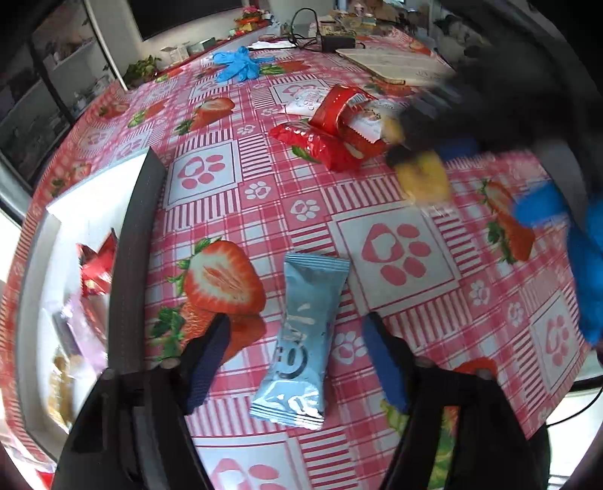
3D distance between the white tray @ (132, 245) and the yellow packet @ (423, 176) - 209 mm
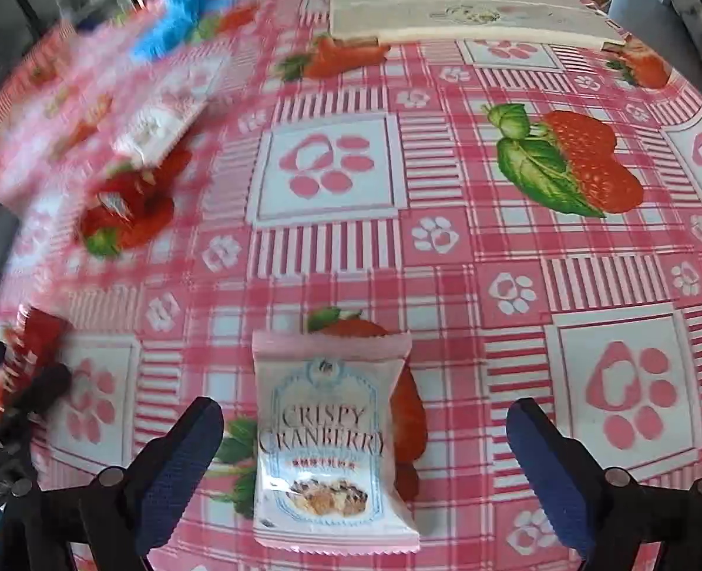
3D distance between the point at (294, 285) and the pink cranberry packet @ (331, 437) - 68 mm
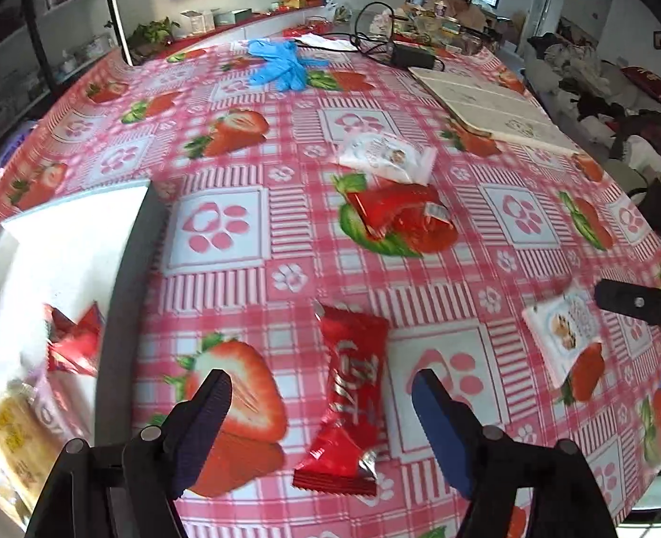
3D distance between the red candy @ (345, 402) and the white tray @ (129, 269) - 135 mm
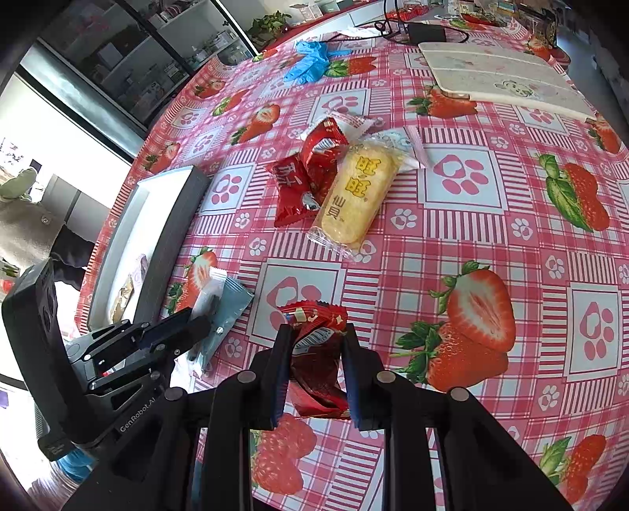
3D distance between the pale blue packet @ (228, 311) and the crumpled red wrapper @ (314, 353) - 108 mm
